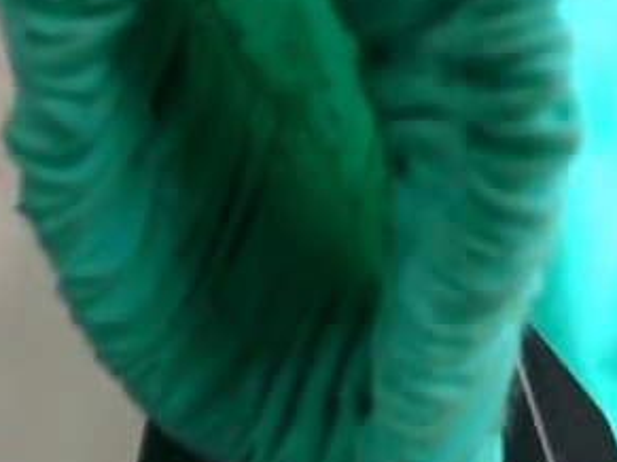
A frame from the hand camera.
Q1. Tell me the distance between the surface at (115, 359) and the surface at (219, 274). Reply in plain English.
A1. About 0.009 m.

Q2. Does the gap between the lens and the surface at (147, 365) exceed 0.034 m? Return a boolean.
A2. True

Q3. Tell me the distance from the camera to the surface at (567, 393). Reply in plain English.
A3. 0.072 m, roughly.

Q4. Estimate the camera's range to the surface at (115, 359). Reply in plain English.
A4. Looks like 0.059 m.

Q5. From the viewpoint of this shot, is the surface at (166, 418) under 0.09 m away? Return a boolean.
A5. True

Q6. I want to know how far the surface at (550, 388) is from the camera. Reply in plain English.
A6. About 0.071 m.

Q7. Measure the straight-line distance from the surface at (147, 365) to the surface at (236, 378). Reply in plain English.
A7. Estimated: 0.006 m.

